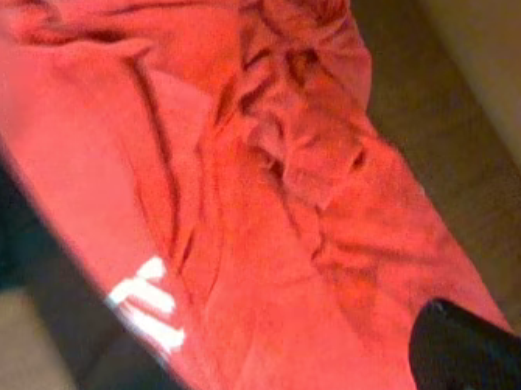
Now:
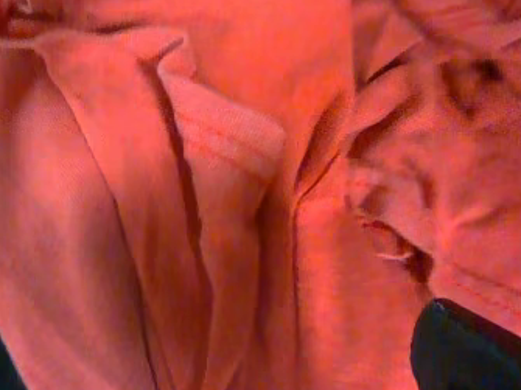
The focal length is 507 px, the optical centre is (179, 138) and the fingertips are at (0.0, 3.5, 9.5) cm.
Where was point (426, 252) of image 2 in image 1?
[281, 162]
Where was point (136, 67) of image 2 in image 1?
[121, 61]
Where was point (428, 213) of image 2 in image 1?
[281, 141]
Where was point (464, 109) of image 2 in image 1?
[298, 81]
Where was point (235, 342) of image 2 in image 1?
[192, 215]
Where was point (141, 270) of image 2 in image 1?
[139, 180]
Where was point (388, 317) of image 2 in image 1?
[262, 197]
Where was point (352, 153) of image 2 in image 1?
[242, 109]
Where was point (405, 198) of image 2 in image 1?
[270, 133]
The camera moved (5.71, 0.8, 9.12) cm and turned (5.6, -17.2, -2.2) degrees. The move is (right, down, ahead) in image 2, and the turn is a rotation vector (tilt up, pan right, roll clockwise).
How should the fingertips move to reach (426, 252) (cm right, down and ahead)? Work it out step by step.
Match in image 1: (281, 162)
Lens distortion: small, but the shift is too small to rely on once the turn is undone
Estimated depth: about 14.2 cm
Right of the camera = (x - centre x) * depth / focal length = (426 - 179) * 14.2 / 507 = 6.9 cm
Down from the camera = (y - centre y) * depth / focal length = (252 - 138) * 14.2 / 507 = 3.2 cm
From the fingertips = (right, down, depth) - fingertips = (6.9, 3.2, 14.2) - (0.0, 3.5, 9.5) = (6.9, -0.3, 4.7) cm
Between the fingers? no
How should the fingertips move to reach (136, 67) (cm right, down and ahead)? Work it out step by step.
Match in image 1: (121, 61)
Lens distortion: small
Without the rotation = (121, 61) rotated by (-5.6, 17.2, 2.2) degrees = (277, 112)
Shift in x = 277 - 136 = 141 px
Pixels from centre = 277 - 179 = 98 px
Depth = (focal length * move right - pixels from centre * move ahead) / shift = (507 * 5.71 - 98 * 9.12) / 141 = (2894.97 - 893.76) / 141 = 2001.21 / 141 = 14.2 cm
Right of the camera = (x - centre x) * depth / focal length = (136 - 179) * 14.2 / 507 = -1.2 cm
Down from the camera = (y - centre y) * depth / focal length = (67 - 138) * 14.2 / 507 = -2.0 cm
From the fingertips = (right, down, depth) - fingertips = (-1.2, -2.0, 14.2) - (0.0, 3.5, 9.5) = (-1.2, -5.5, 4.7) cm
Between the fingers? no
